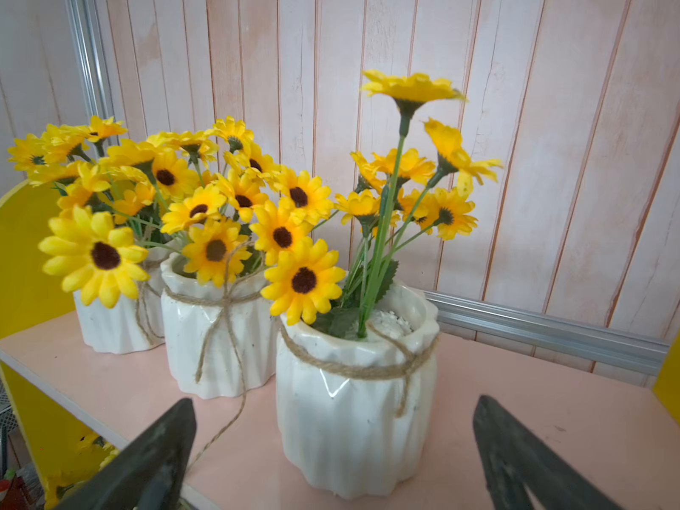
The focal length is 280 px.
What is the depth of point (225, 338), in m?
0.179
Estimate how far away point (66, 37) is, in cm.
54.3
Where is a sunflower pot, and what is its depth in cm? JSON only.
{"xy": [351, 423], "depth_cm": 12.7}
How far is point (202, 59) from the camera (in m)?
0.505
